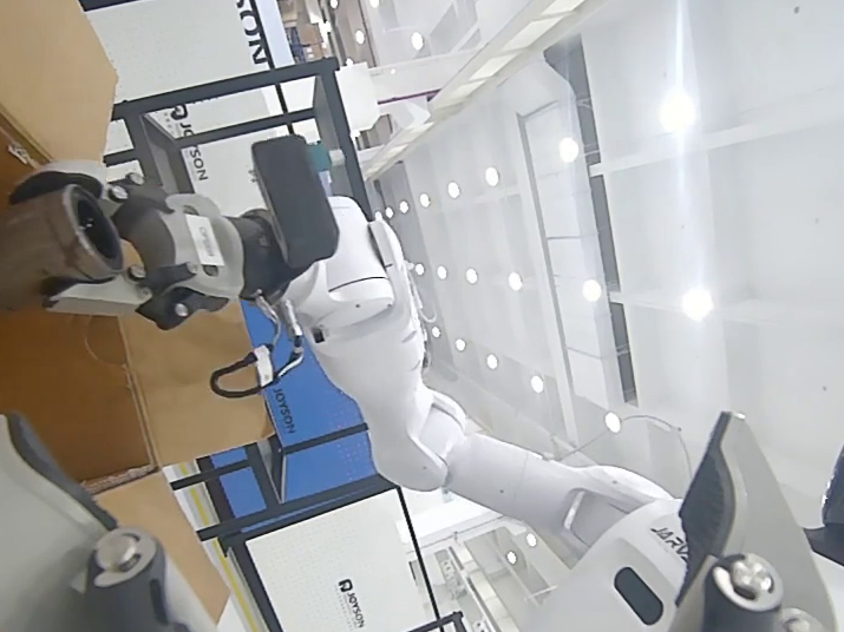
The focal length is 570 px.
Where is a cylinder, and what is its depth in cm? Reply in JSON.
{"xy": [52, 241], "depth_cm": 28.7}
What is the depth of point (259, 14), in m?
2.579
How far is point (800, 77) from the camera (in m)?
3.032
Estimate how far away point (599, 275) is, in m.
5.235
